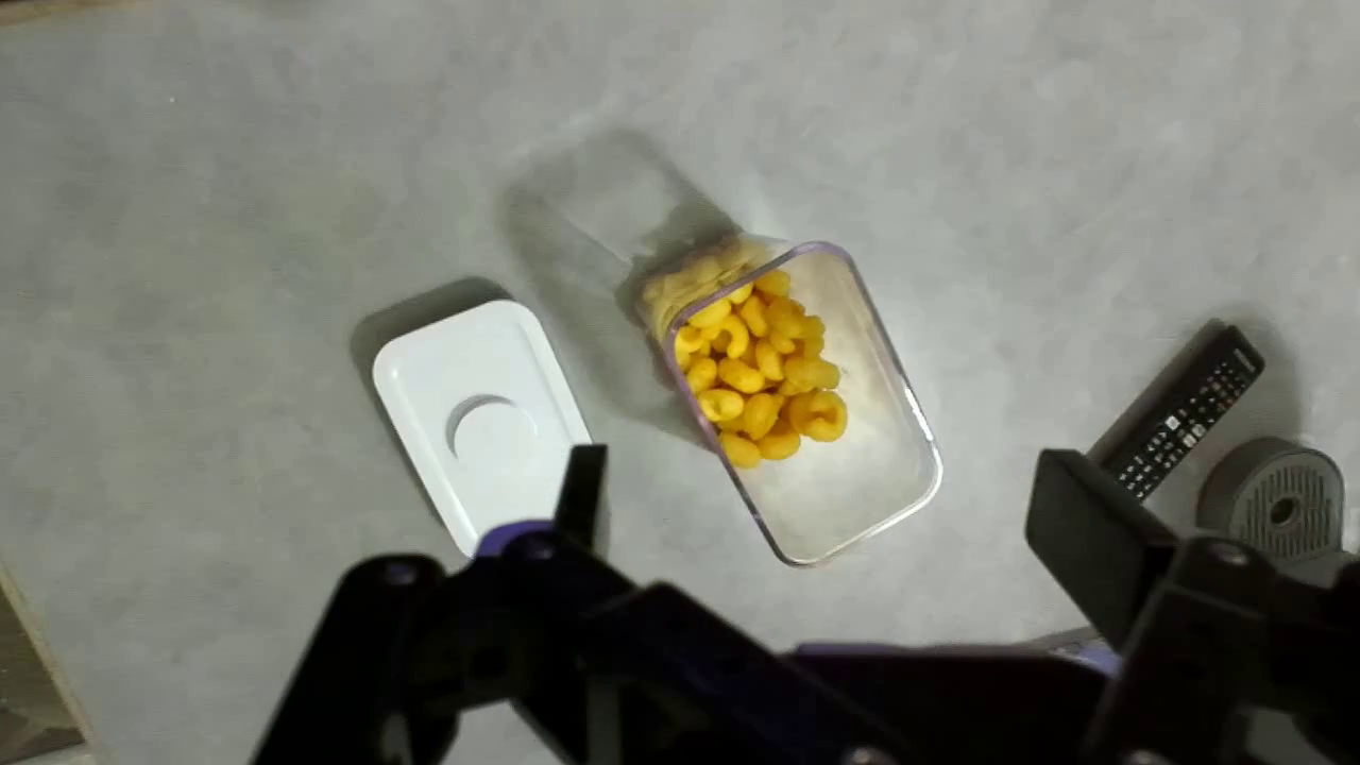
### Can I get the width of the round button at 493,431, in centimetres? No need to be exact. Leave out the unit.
6

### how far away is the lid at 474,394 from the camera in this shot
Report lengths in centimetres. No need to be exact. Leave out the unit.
49

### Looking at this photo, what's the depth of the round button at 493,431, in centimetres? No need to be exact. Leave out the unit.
51

